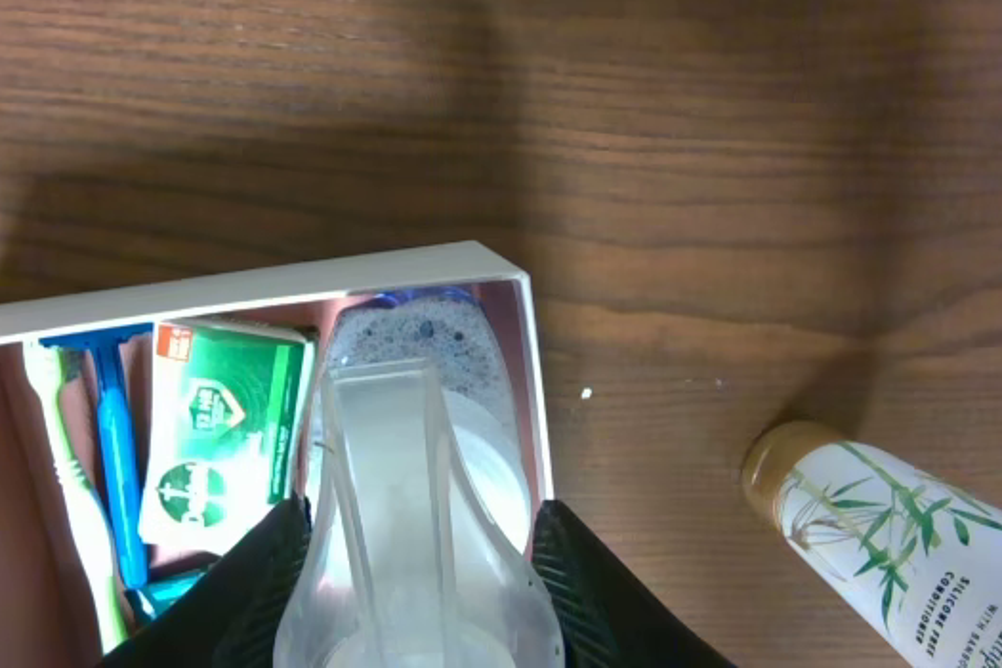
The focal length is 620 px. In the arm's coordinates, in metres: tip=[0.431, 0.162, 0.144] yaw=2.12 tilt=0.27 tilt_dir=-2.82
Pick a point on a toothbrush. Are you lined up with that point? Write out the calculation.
Toothbrush: at (41, 359)
Going straight down, the gripper lands at: (397, 347)
Gap right in the picture: about -0.126 m
Gap up in the picture: about 0.001 m
Picture right, in the arm's axes = (cos(yaw), sin(yaw)) = (cos(2.12), sin(2.12)) = (-0.522, 0.853)
Picture up, in the arm's axes = (-sin(yaw), cos(yaw)) = (-0.853, -0.522)
Move = gap right * picture right + gap up * picture up = -0.126 * (-0.522, 0.853) + 0.001 * (-0.853, -0.522) = (0.065, -0.108) m
Goal = tip + move = (0.431, 0.162) + (0.065, -0.108) = (0.496, 0.054) m
Distance to move = sqrt(0.065^2 + (-0.108)^2) = 0.126 m
Lined up (within 0.02 m)? 0.126 >= 0.02, so no
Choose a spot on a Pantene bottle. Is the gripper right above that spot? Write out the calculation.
Pantene bottle: at (918, 552)
Going straight down, the gripper lands at: (397, 347)
Gap right in the picture: about 0.152 m
Gap up in the picture: about -0.045 m
Picture right, in the arm's axes = (cos(yaw), sin(yaw)) = (cos(2.12), sin(2.12)) = (-0.522, 0.853)
Picture up, in the arm's axes = (-sin(yaw), cos(yaw)) = (-0.853, -0.522)
Move = gap right * picture right + gap up * picture up = 0.152 * (-0.522, 0.853) + (-0.045) * (-0.853, -0.522) = (-0.041, 0.153) m
Goal = tip + move = (0.431, 0.162) + (-0.041, 0.153) = (0.390, 0.315) m
Distance to move = sqrt((-0.041)^2 + 0.153^2) = 0.158 m
Lined up (within 0.02 m)? 0.158 >= 0.02, so no
